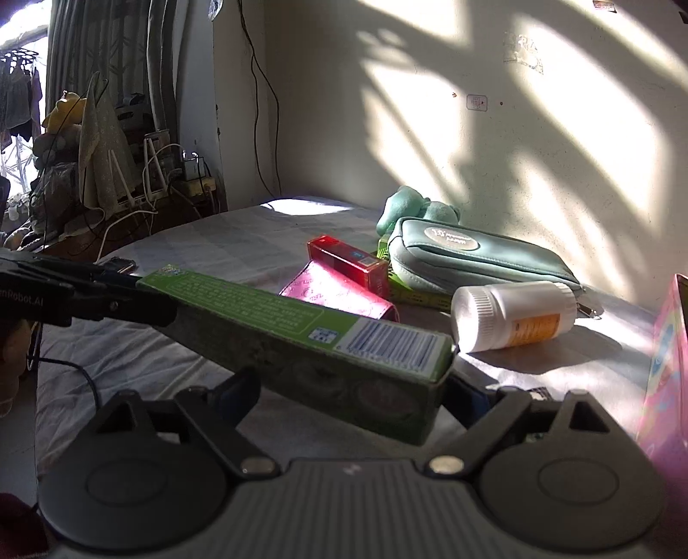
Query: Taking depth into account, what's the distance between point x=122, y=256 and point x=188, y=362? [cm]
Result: 36.5 centimeters.
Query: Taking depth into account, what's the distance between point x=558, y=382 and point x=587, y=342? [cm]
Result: 7.7 centimeters.
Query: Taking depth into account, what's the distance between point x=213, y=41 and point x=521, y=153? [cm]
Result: 73.5 centimeters.
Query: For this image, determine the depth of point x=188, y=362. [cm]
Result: 23.4 centimeters.
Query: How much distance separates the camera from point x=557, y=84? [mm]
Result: 278 millimeters.
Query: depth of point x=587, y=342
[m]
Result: 0.239 meters.
